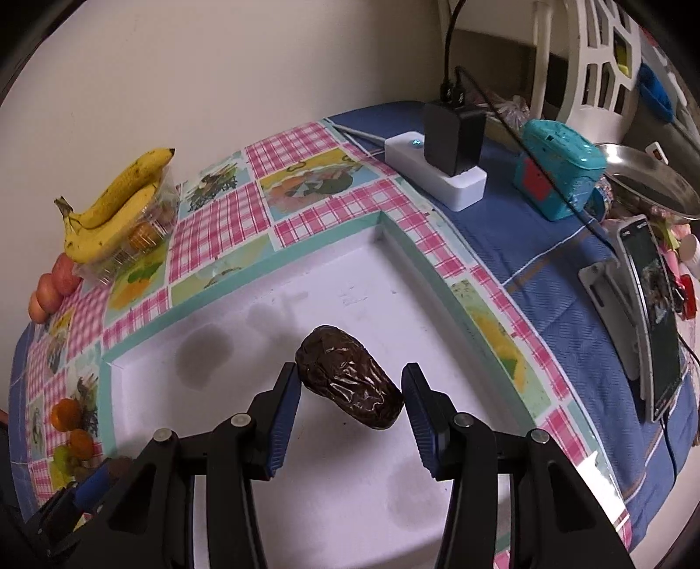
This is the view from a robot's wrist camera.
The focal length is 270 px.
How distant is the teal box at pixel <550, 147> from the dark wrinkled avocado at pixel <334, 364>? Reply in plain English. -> Straight-line distance, the dark wrinkled avocado at pixel <334, 364> to the teal box at pixel <550, 147>: 0.249 m.
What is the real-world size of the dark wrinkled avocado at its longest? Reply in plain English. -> The real-world length of the dark wrinkled avocado comes to approximately 0.052 m.
